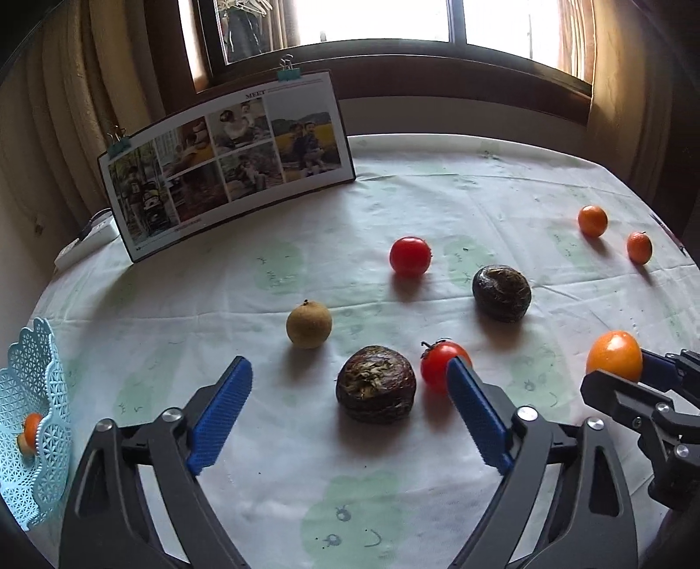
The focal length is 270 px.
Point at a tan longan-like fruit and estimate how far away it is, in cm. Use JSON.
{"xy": [309, 324], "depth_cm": 14.6}
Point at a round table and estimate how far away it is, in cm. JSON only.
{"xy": [438, 183], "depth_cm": 28.0}
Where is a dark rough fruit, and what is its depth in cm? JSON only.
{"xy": [375, 383], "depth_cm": 11.4}
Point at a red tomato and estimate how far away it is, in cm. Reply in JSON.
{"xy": [439, 363], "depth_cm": 12.1}
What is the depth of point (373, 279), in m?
0.191
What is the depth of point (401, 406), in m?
0.114
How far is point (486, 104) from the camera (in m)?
0.513
